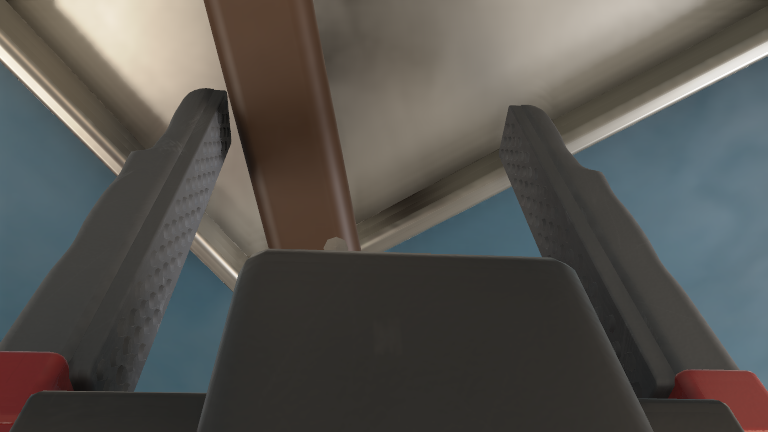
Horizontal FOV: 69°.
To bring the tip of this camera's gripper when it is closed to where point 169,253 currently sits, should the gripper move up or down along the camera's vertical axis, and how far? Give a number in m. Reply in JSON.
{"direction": "down", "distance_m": 0.035}

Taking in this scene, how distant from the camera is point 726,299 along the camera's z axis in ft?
0.844

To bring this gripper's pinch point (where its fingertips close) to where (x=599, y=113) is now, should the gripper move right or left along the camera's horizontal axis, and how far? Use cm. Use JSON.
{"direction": "right", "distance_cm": 7.4}

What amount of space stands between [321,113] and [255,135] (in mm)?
18

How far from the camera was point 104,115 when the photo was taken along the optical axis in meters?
0.182

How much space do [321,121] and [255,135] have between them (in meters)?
0.017

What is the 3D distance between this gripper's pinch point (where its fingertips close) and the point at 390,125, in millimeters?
28

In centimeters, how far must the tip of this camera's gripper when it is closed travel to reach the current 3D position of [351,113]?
2.6

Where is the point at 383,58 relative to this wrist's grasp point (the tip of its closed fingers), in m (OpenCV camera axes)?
(0.004, -0.023, 0.015)

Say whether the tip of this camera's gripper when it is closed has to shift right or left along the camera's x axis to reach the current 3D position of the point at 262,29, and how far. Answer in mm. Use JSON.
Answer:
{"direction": "left", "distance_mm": 24}

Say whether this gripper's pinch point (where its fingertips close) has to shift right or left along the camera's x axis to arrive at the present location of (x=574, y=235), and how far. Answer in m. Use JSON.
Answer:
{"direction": "right", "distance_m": 0.043}

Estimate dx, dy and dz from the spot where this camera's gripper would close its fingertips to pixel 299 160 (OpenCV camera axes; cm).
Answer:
(-1.7, 1.3, -2.1)

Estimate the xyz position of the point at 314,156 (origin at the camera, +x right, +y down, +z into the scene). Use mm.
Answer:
(-18, -15, 145)

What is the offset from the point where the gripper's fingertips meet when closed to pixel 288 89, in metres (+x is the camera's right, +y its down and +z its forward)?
(-0.019, -0.004, -0.028)

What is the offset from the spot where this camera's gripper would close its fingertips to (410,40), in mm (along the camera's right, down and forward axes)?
(13, -28, 12)

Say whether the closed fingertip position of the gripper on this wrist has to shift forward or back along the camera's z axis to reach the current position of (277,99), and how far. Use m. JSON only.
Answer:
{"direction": "back", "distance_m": 0.027}

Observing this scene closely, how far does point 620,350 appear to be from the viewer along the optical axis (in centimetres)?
9.4

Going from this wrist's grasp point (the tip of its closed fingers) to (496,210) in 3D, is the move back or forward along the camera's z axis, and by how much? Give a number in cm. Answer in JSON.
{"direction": "forward", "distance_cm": 6.0}

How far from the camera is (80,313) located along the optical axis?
0.084 meters

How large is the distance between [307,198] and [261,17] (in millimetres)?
46
